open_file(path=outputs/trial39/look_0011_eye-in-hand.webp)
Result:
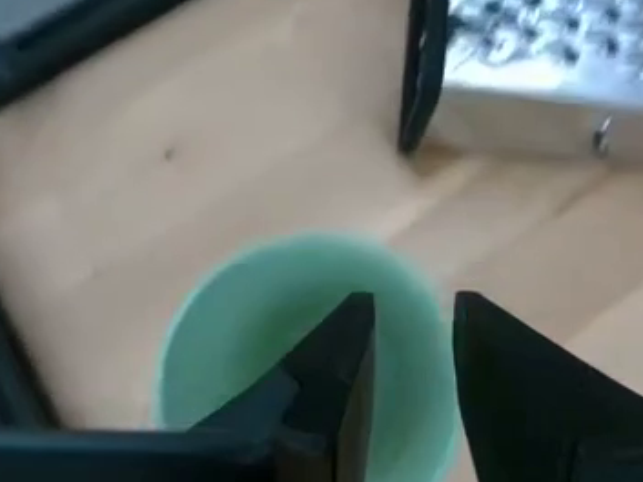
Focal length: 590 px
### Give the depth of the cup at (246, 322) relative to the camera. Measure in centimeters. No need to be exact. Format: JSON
{"answer_cm": 18}

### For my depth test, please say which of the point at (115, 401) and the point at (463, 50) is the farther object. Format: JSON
{"answer": "point at (115, 401)"}

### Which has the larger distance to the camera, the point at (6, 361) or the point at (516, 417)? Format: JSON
{"answer": "point at (6, 361)"}

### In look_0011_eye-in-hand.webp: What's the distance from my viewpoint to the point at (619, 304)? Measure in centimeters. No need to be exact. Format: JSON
{"answer_cm": 26}

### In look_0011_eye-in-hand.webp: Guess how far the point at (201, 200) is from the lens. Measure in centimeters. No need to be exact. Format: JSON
{"answer_cm": 28}

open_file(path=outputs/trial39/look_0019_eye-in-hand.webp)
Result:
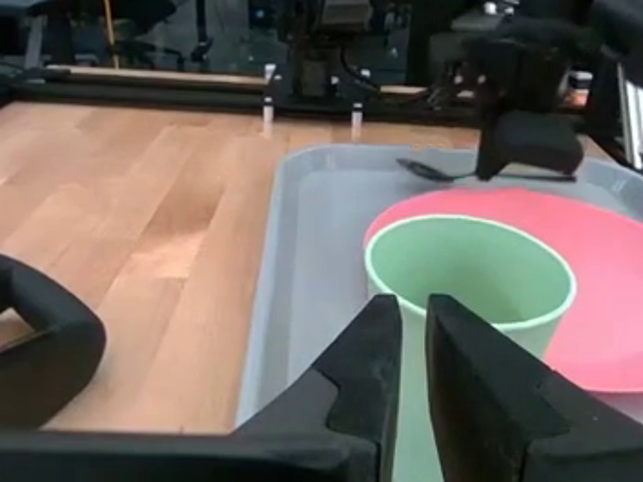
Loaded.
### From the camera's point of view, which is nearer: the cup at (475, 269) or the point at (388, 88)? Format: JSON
{"answer": "cup at (475, 269)"}

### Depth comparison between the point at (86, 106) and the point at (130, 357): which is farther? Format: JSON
{"answer": "point at (86, 106)"}

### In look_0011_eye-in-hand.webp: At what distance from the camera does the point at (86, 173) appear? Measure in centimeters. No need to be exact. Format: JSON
{"answer_cm": 29}

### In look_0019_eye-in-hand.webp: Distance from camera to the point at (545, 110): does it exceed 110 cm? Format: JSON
{"answer": false}

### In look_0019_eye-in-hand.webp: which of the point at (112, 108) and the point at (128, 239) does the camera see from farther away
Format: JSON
{"answer": "point at (112, 108)"}

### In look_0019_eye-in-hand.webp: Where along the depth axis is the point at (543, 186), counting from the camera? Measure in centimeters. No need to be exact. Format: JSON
{"answer_cm": 60}

